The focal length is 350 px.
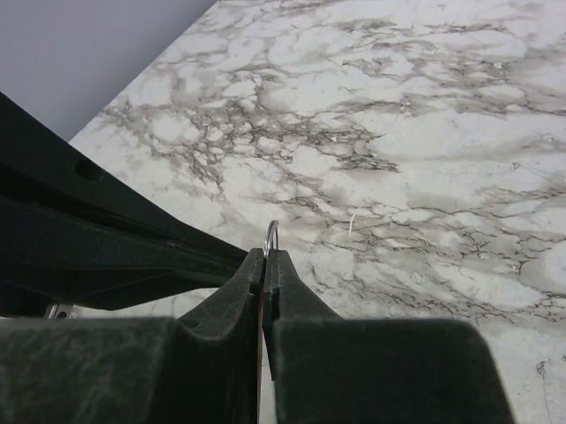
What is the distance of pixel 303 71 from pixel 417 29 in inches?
6.52

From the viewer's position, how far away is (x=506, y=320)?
0.832 feet

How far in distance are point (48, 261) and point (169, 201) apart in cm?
33.5

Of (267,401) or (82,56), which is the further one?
(82,56)

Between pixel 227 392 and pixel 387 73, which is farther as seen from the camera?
pixel 387 73

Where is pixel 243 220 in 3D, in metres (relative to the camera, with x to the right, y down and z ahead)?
(-0.043, 0.010, 0.385)

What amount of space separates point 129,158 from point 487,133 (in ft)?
1.537

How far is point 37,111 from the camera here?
594 mm

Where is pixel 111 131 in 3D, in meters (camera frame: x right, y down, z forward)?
(-0.287, -0.134, 0.584)

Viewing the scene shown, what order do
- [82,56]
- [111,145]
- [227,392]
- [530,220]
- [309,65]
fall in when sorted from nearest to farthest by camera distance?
[227,392] → [530,220] → [309,65] → [111,145] → [82,56]

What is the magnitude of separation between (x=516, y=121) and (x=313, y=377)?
0.407 metres

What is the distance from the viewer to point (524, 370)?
234mm

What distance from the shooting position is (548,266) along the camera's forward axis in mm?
265

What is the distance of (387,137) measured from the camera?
0.389 m

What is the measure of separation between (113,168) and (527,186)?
0.515 metres

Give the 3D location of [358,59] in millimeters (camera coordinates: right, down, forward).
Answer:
(105, -212, 486)

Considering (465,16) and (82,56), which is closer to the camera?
(465,16)

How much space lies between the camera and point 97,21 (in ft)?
2.063

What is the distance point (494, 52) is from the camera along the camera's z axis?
413 mm

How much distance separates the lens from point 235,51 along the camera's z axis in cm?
60.7

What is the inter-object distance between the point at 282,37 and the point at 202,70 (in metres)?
0.147

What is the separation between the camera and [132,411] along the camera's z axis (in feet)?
0.096

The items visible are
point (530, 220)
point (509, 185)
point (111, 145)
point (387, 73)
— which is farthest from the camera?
point (111, 145)
